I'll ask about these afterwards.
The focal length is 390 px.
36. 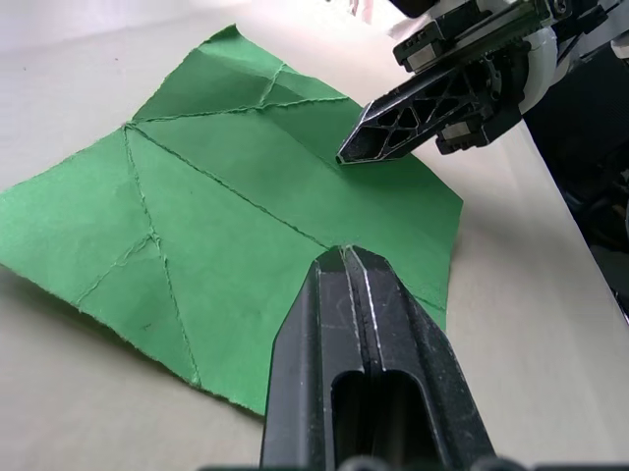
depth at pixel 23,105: 13.4 cm
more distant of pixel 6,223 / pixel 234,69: pixel 234,69
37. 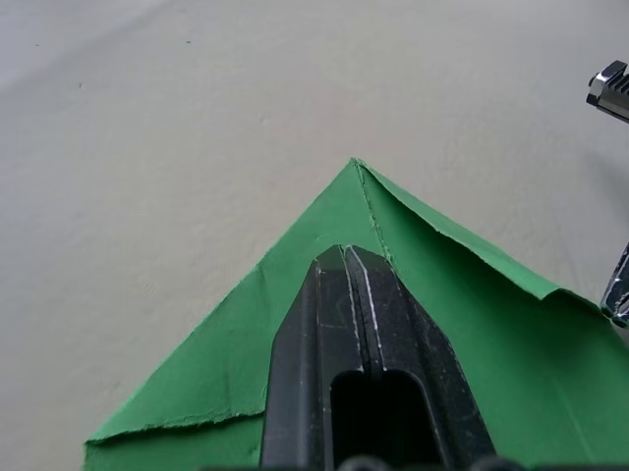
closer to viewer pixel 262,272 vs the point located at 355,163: pixel 262,272
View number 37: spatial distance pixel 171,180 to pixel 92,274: 3.5 cm
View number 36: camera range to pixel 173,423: 8.9 cm
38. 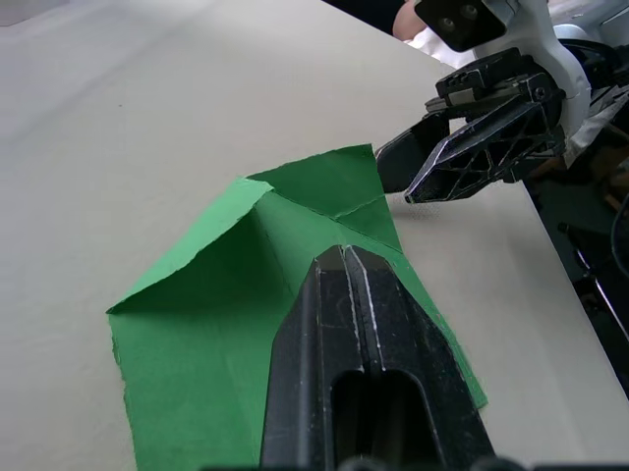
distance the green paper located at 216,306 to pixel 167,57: 20.7 cm
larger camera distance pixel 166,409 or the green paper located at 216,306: the green paper located at 216,306
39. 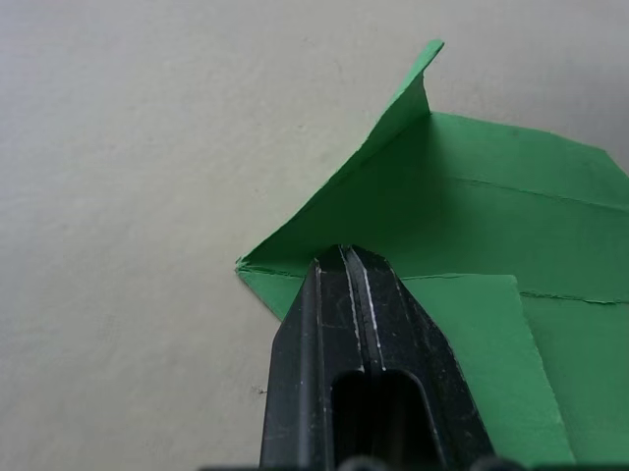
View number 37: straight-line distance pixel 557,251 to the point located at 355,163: 7.7 cm
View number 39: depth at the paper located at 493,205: 12.1 cm
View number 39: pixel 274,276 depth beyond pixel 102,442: 2.3 cm
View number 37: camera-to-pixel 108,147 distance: 11.5 cm
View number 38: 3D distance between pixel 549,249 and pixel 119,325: 29.1 cm
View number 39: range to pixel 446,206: 11.6 cm
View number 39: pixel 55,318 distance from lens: 8.1 cm
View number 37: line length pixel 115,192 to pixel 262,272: 4.7 cm
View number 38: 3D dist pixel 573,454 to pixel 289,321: 17.8 cm
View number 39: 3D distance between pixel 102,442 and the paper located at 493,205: 11.8 cm
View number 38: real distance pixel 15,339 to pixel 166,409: 5.0 cm
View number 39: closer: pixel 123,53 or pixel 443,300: pixel 443,300
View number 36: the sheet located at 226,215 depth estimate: 12.8 cm
